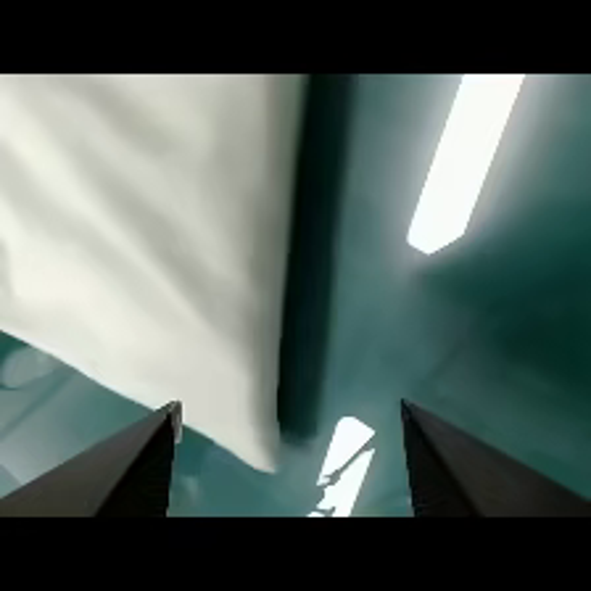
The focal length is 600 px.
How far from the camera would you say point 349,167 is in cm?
17.5

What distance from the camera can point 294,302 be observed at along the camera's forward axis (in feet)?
0.693

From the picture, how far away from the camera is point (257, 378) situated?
0.222m

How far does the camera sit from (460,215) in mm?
162

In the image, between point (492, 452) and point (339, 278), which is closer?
point (492, 452)

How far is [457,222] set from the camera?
163 mm

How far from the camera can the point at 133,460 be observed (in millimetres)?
125

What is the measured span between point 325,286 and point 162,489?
0.087 m

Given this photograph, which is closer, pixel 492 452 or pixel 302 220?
pixel 492 452

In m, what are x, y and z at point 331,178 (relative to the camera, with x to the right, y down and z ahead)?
(0.022, -0.045, 0.180)

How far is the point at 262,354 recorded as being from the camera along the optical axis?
8.47 inches

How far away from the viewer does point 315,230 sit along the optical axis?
192 mm

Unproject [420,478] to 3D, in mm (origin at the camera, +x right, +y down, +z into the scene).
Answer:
(42, 39, 156)

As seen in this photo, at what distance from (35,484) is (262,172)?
0.335 feet

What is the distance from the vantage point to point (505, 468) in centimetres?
12.7

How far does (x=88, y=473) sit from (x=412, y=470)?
90 millimetres

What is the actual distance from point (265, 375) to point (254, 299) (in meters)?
0.034

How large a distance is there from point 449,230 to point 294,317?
68 mm

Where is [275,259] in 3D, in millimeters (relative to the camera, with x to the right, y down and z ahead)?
(6, -22, 191)

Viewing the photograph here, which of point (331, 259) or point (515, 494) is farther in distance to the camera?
point (331, 259)
